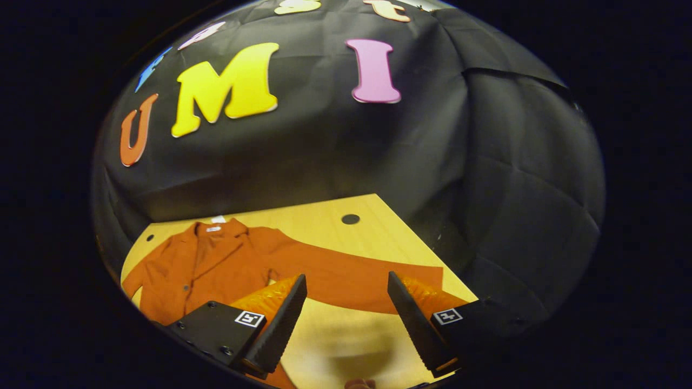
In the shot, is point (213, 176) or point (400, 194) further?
point (400, 194)

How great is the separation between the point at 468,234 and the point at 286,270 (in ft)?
2.078

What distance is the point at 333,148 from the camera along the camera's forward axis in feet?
1.697

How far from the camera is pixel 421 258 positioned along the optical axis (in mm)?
341

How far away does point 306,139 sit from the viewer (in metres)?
0.472

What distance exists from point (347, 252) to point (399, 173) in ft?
1.239

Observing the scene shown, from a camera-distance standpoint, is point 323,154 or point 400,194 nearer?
point 323,154

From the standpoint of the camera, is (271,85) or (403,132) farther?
(403,132)

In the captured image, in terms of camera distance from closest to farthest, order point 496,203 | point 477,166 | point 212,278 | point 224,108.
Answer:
point 212,278 → point 224,108 → point 496,203 → point 477,166

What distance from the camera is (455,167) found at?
575 mm

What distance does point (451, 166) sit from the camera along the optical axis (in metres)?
0.575

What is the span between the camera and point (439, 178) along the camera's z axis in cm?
60.1

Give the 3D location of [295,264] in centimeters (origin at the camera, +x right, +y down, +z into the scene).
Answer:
(-11.5, 16.5, 34.8)

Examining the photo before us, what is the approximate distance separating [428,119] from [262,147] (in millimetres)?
559

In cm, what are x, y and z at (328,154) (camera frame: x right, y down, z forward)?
(-5.7, -15.7, 52.4)

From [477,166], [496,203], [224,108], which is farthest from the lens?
[477,166]

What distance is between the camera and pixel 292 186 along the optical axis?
0.558 meters

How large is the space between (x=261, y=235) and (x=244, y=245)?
0.059 m

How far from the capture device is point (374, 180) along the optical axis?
0.621m

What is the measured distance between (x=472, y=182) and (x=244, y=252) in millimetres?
777

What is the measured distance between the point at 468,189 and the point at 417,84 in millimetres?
478

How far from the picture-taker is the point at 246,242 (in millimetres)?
390

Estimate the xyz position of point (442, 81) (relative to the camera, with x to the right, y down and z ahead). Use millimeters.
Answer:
(354, -494, 425)
